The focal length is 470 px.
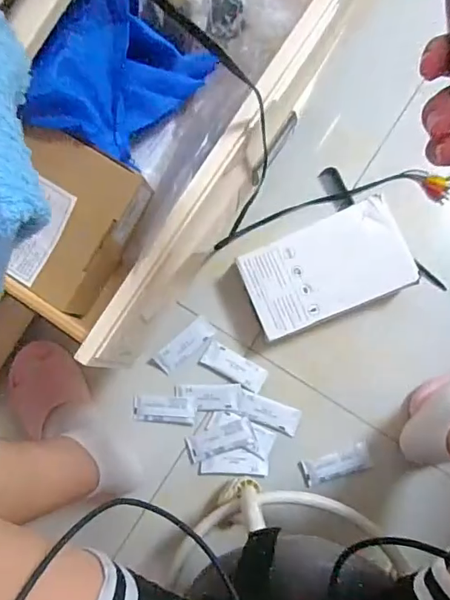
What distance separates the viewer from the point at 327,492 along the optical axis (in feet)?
2.066

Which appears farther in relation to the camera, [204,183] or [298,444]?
[298,444]

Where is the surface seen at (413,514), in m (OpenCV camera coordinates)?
(0.235, 0.270, 0.594)

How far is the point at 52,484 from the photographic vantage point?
45.2cm

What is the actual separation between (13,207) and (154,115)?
39.6cm

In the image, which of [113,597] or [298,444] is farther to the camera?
[298,444]

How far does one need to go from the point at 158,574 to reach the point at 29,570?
0.244 meters

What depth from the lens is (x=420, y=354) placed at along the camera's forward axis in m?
0.639

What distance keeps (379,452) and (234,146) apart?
1.449ft

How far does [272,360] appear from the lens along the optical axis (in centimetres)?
66.7

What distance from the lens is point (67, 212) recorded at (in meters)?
0.462

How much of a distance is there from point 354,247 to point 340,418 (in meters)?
0.229

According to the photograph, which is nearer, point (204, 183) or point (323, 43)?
point (204, 183)

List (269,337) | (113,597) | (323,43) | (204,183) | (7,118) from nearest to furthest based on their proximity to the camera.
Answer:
(7,118) < (113,597) < (204,183) < (323,43) < (269,337)

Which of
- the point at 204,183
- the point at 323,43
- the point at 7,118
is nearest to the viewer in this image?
the point at 7,118

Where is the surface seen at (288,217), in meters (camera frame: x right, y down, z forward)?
(0.085, -0.111, 0.664)

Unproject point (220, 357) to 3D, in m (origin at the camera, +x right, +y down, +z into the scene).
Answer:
(-0.008, 0.083, 0.665)

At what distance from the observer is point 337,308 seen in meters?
0.629

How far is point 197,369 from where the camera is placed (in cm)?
66.1

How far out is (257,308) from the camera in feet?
2.072

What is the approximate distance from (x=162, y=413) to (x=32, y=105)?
411 millimetres

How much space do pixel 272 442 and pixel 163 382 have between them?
0.171 m

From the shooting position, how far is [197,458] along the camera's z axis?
639mm
